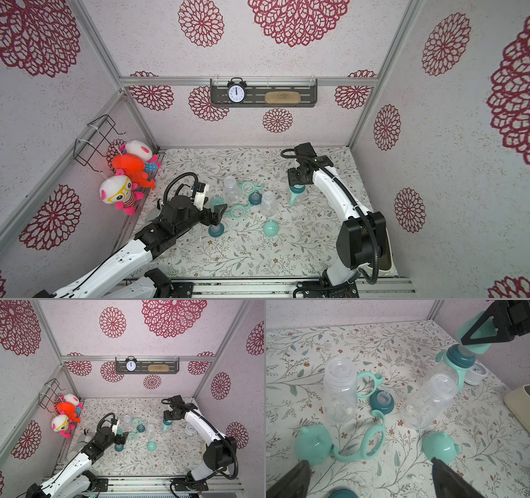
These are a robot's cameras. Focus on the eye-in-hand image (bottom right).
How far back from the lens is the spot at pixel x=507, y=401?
53.3 cm.
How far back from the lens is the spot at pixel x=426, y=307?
72.5 cm.
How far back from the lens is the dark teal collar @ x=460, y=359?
34.2 cm.
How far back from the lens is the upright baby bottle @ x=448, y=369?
37.4 cm.
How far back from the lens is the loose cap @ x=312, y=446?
19.5 cm.
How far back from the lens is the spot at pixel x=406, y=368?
45.9 cm.
